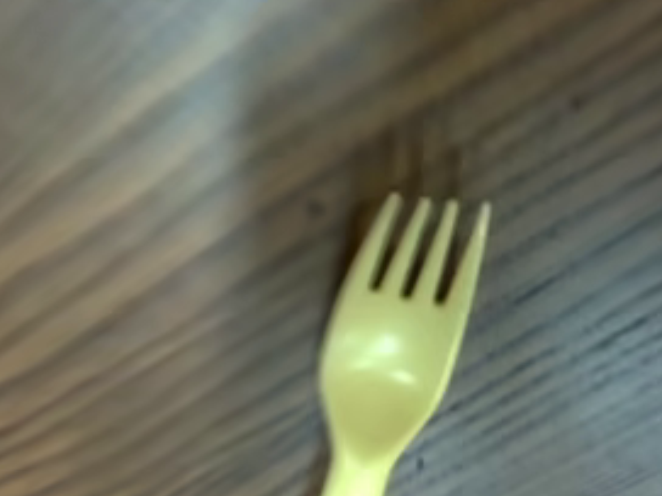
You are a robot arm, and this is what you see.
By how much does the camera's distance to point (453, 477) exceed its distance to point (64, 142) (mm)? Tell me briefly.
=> Point (453, 477) is farther by 26mm.
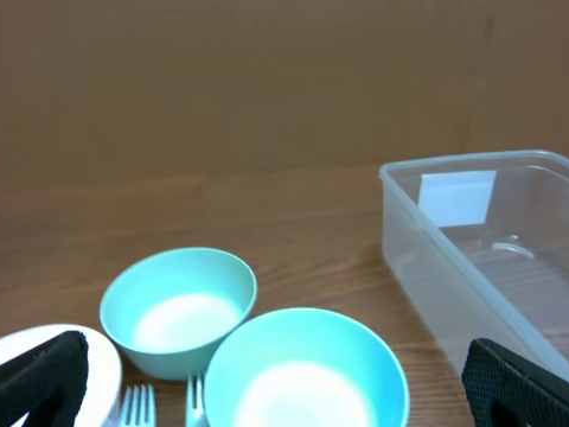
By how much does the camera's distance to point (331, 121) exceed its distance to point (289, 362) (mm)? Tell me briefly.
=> Point (331, 121) is farther by 312mm.
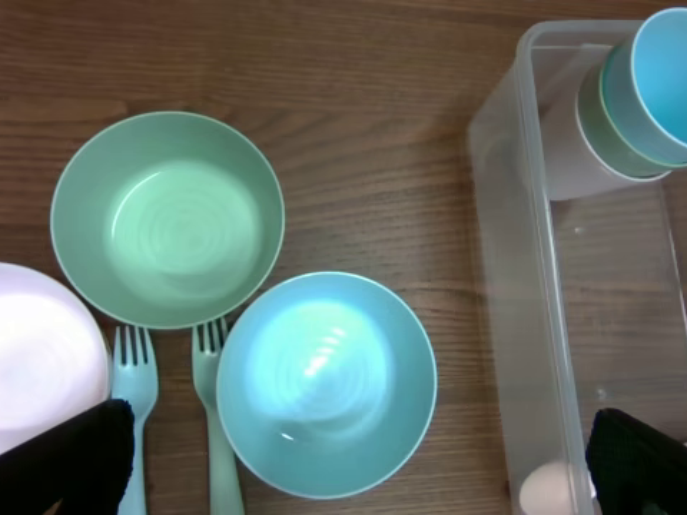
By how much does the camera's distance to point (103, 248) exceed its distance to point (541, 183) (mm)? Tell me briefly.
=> Point (103, 248) is farther by 47mm.
